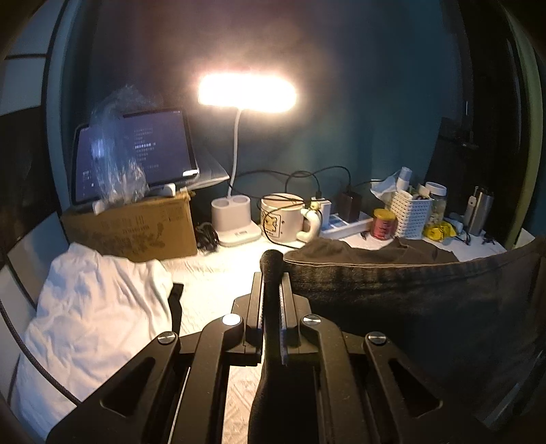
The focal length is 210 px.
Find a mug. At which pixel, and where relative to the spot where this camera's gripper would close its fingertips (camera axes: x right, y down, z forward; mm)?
(283, 219), offset (25, -49, 300)

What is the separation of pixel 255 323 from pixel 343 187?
0.457 metres

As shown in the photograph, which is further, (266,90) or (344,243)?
(344,243)

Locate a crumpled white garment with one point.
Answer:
(91, 307)

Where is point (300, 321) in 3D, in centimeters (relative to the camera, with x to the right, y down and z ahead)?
(1.1, 3.8, 7.6)

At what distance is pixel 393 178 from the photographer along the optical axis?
0.443 m

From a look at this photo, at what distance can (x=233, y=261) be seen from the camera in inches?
15.40

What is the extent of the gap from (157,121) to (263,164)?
25.1cm

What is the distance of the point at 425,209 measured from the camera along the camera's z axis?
42.5cm

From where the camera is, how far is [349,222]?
1.606 feet

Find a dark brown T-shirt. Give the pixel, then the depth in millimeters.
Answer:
[409, 301], 144 millimeters

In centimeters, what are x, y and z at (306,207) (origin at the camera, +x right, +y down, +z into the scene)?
(7.6, -4.0, 44.8)

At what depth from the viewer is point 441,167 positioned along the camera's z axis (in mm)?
589

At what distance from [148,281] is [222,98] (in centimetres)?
31.0

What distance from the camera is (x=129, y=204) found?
288 mm

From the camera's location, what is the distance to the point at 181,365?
2.33 inches

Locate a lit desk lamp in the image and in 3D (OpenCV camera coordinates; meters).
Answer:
(245, 92), at (-0.042, -0.219, 0.294)

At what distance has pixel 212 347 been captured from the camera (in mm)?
61

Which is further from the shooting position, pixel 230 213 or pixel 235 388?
pixel 230 213

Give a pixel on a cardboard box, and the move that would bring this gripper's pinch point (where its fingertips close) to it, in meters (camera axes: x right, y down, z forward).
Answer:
[136,229], offset (-0.234, -0.029, 0.181)

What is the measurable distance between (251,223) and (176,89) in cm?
35.1

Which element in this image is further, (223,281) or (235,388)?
(223,281)
